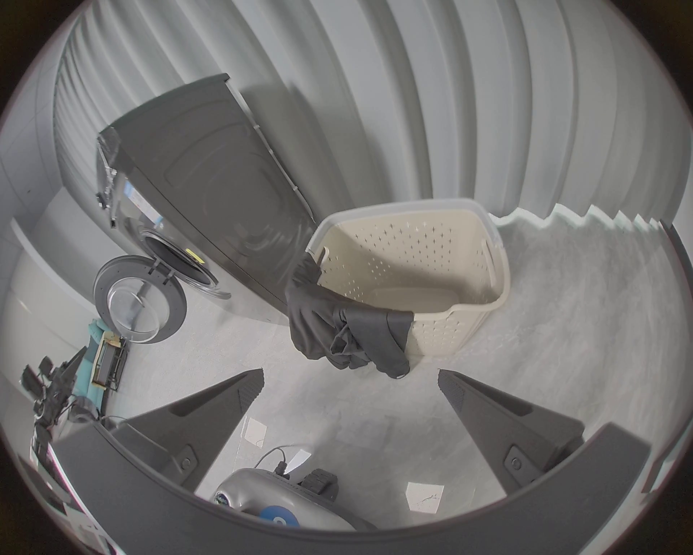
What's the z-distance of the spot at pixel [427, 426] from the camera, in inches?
The spot at pixel [427, 426] lies at roughly 15.9 inches from the camera.
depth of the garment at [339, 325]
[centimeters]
From the viewpoint of this photo, the garment at [339, 325] is 33.7 centimeters away.
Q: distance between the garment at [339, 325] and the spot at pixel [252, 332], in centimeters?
The real-world distance between the garment at [339, 325] and the spot at pixel [252, 332] is approximately 70.8 centimeters.
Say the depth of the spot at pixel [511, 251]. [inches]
The camera sees the spot at pixel [511, 251] at a depth of 22.8 inches.
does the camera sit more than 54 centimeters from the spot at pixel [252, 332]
Yes
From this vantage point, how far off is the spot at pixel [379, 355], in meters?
Along the camera's viewing axis, the spot at pixel [379, 355] is 0.381 meters out.
